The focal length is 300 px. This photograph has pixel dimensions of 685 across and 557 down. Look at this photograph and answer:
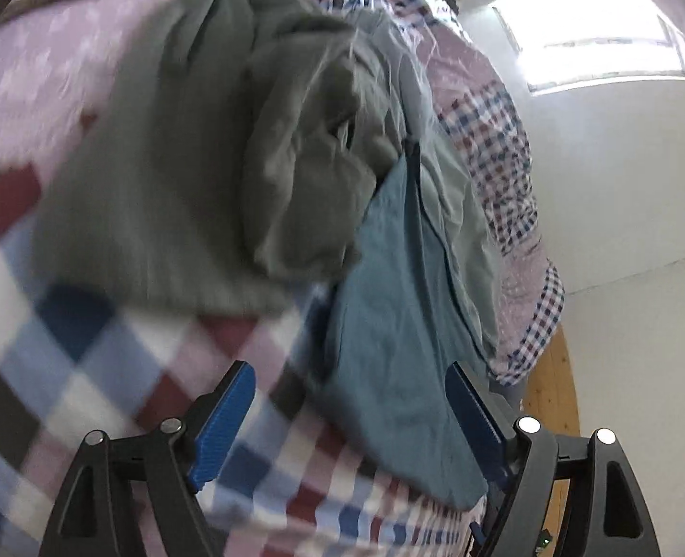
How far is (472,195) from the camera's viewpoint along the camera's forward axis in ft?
2.15

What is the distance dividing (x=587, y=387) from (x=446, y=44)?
148.9cm

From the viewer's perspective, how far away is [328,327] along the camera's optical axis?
17.4cm

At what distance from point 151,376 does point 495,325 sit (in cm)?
77.0

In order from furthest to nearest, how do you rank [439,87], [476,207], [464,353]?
[476,207] > [439,87] > [464,353]

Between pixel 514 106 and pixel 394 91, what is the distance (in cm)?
58.0

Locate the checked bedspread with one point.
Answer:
(89, 385)

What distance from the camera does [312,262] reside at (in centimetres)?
15.5

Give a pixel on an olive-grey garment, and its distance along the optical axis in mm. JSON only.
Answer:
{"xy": [219, 145], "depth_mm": 113}

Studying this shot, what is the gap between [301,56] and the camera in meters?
0.10

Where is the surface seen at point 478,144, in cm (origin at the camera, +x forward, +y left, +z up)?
(65.9, -35.5, 35.5)

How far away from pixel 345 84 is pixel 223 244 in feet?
0.35

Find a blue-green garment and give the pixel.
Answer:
[396, 337]

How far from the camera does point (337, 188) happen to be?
164mm

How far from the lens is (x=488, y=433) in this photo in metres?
0.07

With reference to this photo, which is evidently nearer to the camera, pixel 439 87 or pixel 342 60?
pixel 342 60

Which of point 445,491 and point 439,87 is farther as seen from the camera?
point 439,87

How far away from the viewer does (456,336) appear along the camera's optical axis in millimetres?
478

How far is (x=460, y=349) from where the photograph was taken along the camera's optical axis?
0.48 m

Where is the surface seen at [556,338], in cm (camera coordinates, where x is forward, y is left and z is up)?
(120.8, -110.4, -30.1)
